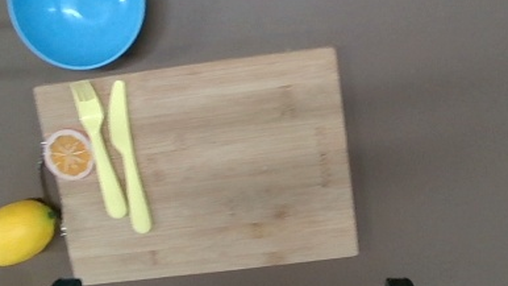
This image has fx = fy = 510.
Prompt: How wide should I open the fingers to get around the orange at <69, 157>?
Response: My estimate is 5.4 cm.

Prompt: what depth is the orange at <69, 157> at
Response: The camera is 56.4 cm from the orange at <69, 157>.

